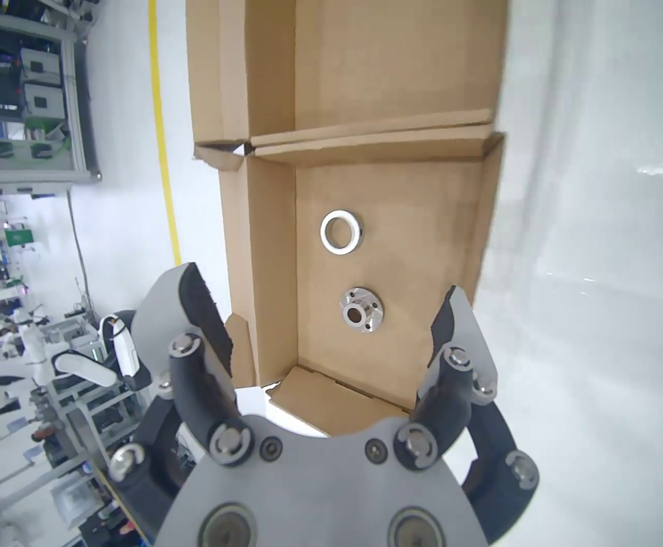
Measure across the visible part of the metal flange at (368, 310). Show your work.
Physical size: about 4.9 cm
Edge pixels: (341, 310), (384, 310)
Apparent size = 384 - 341 = 43 px
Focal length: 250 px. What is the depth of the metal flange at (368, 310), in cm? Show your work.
Depth = focal length * physical size / apparent size = 250 * 4.9 / 43 = 28.5 cm
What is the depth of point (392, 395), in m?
0.306
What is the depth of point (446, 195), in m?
0.221
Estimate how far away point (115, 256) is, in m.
2.344
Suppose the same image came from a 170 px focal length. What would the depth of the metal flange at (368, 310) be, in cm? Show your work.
Depth = focal length * physical size / apparent size = 170 * 4.9 / 43 = 19.4 cm
